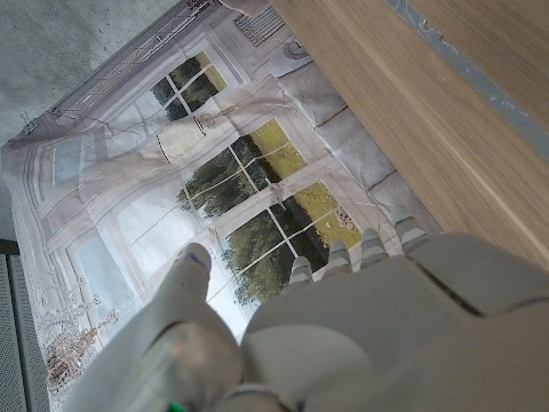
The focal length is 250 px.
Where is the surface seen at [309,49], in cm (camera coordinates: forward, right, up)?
(62.0, 8.7, 34.7)

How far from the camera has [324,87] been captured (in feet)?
2.043

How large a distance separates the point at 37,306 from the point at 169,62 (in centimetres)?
67.0

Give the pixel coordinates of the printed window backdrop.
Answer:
(164, 172)

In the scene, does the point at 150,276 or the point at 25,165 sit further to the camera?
the point at 25,165

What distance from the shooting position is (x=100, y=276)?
0.577 metres

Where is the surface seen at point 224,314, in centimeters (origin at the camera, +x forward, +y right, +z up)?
(46.1, -8.7, -17.9)

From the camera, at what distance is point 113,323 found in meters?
0.544

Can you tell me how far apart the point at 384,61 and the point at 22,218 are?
0.884 m

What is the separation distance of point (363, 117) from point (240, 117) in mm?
293

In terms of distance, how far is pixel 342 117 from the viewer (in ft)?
1.908

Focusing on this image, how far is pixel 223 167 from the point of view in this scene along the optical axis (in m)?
0.586

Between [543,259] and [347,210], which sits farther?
[347,210]

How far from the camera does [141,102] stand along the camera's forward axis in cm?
79.2

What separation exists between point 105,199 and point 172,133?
0.211 metres

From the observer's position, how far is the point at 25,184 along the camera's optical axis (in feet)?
2.331

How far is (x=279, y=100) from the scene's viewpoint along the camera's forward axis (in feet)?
2.114
